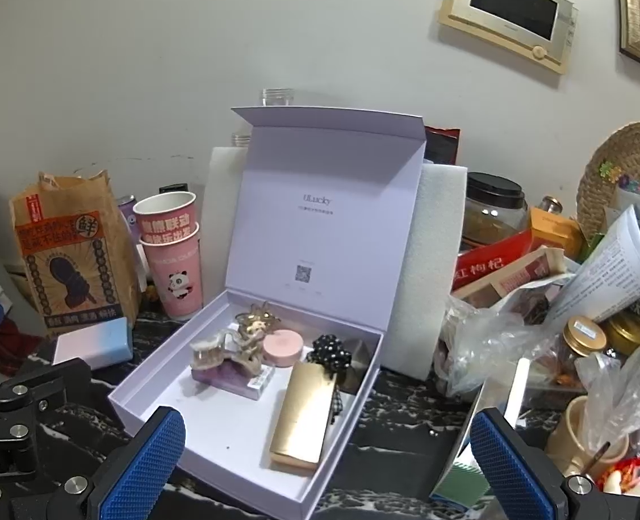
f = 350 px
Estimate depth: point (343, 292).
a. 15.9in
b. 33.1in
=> a. 15.9in
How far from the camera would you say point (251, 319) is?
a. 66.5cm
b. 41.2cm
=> b. 41.2cm
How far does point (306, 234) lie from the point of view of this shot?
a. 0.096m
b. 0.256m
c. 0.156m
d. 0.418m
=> d. 0.418m
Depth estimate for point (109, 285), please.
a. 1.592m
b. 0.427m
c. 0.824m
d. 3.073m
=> b. 0.427m
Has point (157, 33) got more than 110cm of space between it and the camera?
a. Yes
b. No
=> b. No
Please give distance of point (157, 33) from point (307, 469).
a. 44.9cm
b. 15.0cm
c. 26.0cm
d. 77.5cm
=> d. 77.5cm
